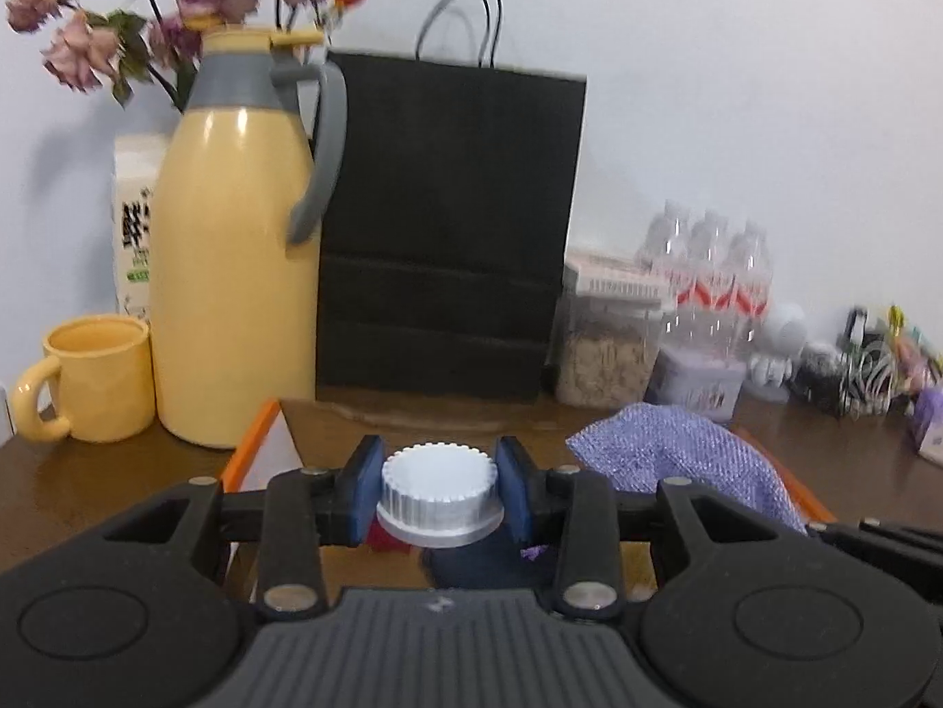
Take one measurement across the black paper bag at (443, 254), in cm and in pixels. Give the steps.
True size ≈ 32.5 cm
Opposite edges: (433, 394), (458, 64)
Size in pixels = √((458 - 433)² + (394 - 64)²) = 331 px
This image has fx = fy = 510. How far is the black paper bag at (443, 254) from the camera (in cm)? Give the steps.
Depth = focal length · true size / size in pixels = 510 · 32.5 / 331 = 50.1 cm
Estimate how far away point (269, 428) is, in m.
0.28
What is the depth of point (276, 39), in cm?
30.8
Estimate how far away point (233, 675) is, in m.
0.04
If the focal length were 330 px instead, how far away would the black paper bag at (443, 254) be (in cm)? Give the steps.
Depth = focal length · true size / size in pixels = 330 · 32.5 / 331 = 32.4 cm
